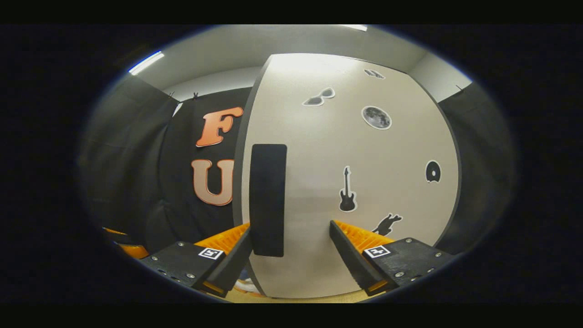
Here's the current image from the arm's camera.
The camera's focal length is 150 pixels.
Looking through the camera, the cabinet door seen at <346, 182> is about six inches away.
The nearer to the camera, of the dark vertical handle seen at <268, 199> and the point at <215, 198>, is the dark vertical handle seen at <268, 199>.
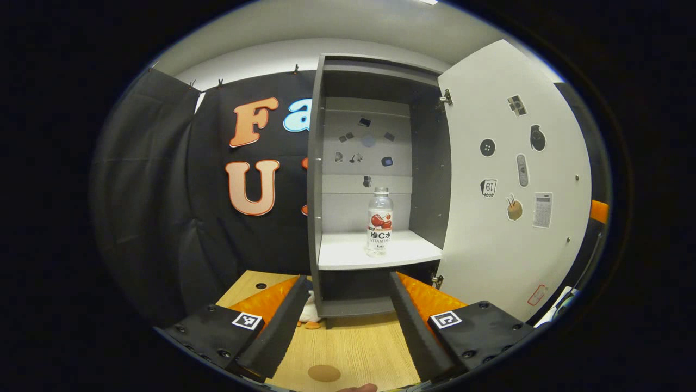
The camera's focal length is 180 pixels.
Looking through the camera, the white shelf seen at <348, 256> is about seventeen inches away.
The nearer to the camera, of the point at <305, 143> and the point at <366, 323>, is the point at <366, 323>.
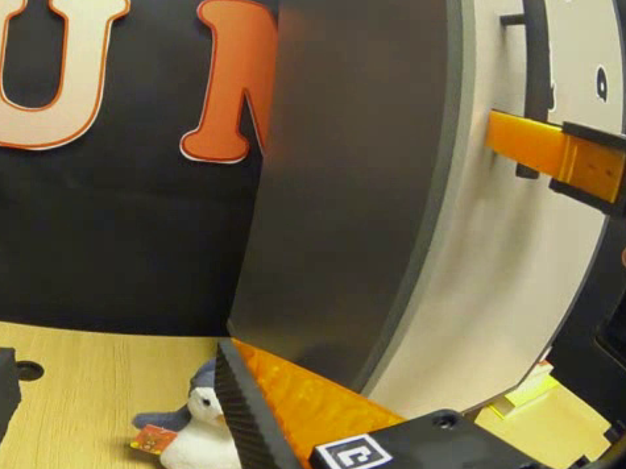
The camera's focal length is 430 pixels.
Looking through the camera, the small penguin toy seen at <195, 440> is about sixteen inches away.
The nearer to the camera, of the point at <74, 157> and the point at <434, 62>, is the point at <434, 62>.
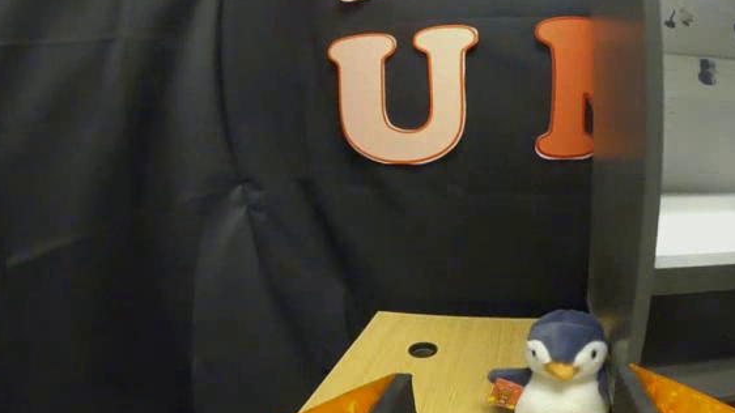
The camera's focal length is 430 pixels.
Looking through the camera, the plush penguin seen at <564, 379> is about sixteen inches away.
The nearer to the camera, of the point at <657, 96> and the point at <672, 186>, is the point at <657, 96>.
